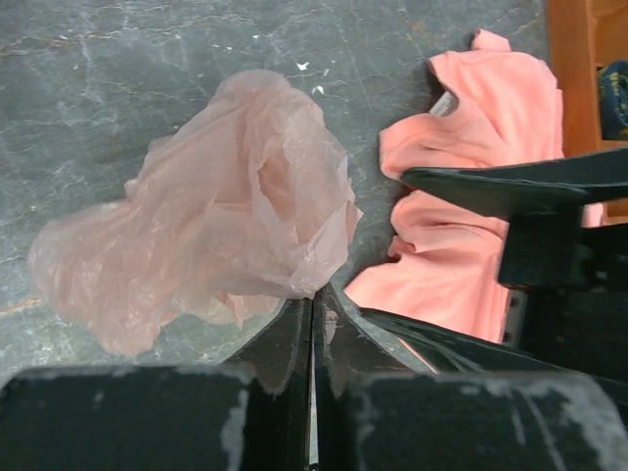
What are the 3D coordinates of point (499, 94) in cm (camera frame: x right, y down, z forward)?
(19.0, -14.4, 42.9)

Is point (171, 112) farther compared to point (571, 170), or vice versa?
point (171, 112)

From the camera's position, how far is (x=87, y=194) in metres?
0.31

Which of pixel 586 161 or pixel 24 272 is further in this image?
pixel 24 272

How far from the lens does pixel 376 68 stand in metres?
0.40

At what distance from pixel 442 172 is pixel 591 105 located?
13.78 inches

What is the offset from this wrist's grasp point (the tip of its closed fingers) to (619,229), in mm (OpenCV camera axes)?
(148, -22, 53)

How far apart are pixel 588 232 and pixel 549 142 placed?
28.8 centimetres

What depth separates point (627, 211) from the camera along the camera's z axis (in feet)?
1.59

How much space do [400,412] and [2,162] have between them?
343 millimetres

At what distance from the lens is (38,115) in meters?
0.30

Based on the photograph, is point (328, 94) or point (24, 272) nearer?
point (24, 272)

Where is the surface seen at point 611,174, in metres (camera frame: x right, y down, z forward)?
(0.131, -0.027, 0.183)

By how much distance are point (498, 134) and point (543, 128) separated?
5.3cm

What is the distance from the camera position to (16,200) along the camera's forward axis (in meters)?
0.29

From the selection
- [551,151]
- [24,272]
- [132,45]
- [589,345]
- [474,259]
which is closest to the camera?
[589,345]

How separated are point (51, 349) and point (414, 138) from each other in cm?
34.6

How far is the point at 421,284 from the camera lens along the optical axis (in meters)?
0.41

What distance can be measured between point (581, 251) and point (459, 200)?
0.07 meters

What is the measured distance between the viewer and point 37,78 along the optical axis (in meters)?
0.30

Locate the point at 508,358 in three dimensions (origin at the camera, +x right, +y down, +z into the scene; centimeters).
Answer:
(8.4, 5.3, 18.0)

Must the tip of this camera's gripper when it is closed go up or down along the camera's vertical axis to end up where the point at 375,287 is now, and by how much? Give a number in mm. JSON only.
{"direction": "down", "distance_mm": 28}

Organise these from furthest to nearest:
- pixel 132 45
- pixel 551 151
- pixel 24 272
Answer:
pixel 551 151, pixel 132 45, pixel 24 272

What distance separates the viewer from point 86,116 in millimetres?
309

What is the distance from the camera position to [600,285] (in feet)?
0.66

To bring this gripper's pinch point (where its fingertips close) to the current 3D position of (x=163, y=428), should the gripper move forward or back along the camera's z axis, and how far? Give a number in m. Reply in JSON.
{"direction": "back", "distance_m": 0.119}

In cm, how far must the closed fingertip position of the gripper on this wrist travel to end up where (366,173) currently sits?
26.2
